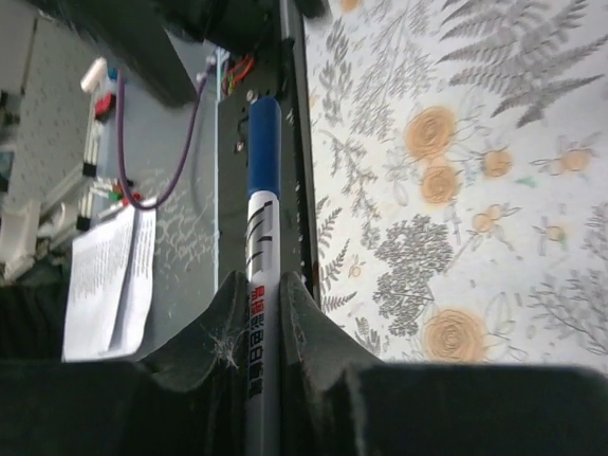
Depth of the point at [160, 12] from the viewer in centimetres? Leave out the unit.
41.8

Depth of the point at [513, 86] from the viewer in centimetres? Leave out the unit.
30.3

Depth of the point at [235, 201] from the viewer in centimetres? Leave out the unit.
48.5

